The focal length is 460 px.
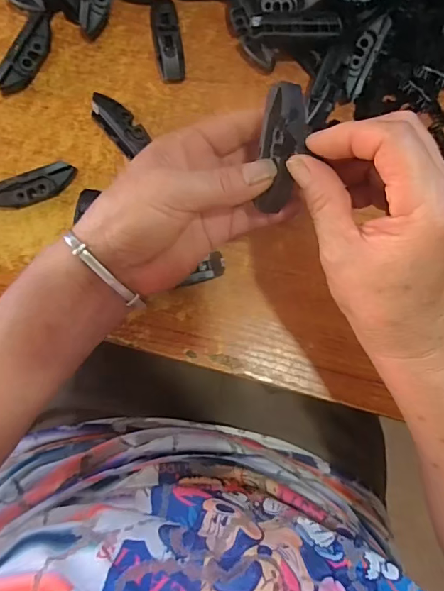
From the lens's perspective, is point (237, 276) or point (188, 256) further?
point (237, 276)

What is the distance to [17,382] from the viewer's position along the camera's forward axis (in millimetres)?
263

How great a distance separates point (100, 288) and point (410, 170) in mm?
174

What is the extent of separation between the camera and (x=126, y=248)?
250mm

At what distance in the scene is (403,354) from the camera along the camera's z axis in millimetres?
235

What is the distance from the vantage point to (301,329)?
363 mm

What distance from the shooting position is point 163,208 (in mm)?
245

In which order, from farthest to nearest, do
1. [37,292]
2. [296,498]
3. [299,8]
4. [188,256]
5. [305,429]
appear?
[305,429] > [299,8] > [296,498] > [188,256] > [37,292]

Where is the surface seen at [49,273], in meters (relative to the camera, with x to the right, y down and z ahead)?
(-0.095, -0.012, 0.256)

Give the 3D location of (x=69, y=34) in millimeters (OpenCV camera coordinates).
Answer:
(-128, -220, 385)

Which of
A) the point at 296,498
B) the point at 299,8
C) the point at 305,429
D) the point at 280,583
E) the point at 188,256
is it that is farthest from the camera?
the point at 305,429

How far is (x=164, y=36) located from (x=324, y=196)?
227mm

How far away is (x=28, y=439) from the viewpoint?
1.342ft

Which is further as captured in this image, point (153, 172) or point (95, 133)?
point (95, 133)

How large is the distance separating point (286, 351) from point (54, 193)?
0.22m

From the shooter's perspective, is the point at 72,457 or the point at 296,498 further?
the point at 72,457

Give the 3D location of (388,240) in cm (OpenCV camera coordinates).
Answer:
(7.9, -2.6, 21.2)

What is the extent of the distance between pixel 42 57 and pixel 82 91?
0.125 feet

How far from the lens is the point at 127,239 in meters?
0.25

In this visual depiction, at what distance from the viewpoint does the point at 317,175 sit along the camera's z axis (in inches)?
9.31

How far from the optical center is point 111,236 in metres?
0.25

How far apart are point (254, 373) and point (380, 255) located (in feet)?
0.56

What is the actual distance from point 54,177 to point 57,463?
234 mm
